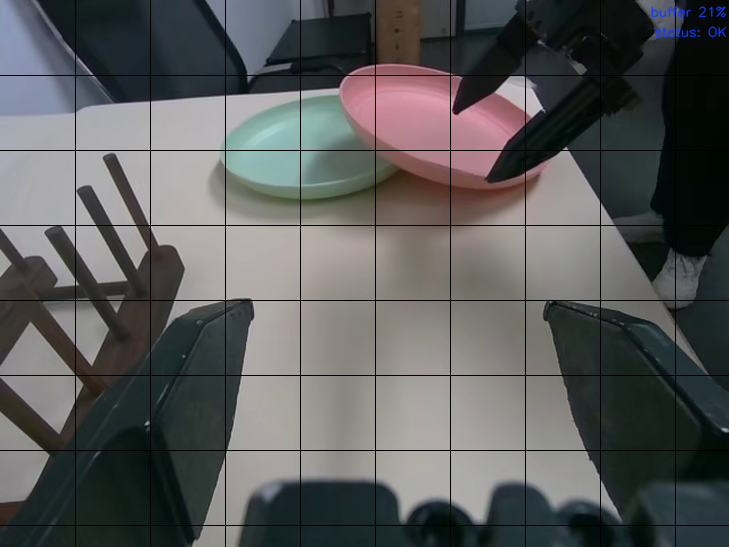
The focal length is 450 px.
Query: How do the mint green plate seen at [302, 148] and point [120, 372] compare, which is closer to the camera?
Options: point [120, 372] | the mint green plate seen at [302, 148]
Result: point [120, 372]
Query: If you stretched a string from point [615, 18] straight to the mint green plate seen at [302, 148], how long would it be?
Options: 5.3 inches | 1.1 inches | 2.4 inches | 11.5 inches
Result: 11.5 inches
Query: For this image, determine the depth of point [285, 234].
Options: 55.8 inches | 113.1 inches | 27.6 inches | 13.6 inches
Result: 13.6 inches
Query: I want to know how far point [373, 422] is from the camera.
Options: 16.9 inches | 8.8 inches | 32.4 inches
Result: 8.8 inches
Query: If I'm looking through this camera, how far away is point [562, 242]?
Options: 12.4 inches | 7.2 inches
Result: 12.4 inches
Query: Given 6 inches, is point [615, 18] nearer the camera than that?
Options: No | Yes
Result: No
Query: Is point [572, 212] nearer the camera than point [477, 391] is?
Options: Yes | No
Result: No
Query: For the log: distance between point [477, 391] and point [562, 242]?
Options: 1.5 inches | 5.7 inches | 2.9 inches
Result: 5.7 inches
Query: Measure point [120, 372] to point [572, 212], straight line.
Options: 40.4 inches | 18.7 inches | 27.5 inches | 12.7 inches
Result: 12.7 inches
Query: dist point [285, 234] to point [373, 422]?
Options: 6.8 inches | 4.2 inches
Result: 6.8 inches
